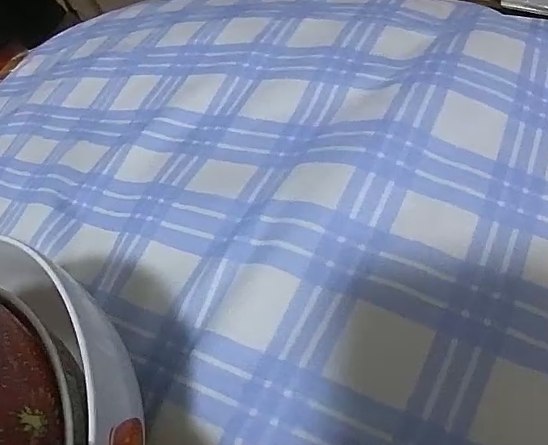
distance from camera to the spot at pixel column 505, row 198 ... 17.6 centimetres
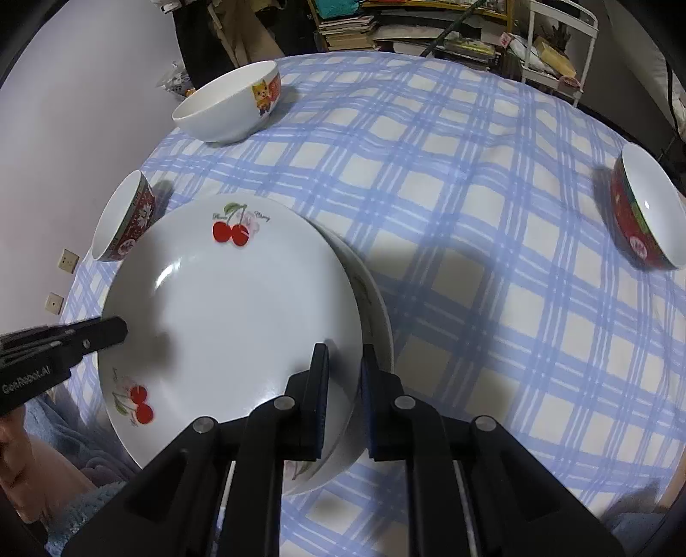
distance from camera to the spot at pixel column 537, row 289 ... 14.0 centimetres
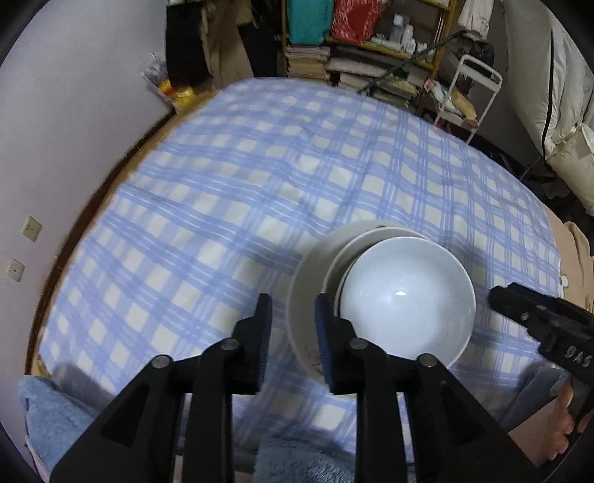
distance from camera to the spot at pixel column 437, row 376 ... 5.5 centimetres
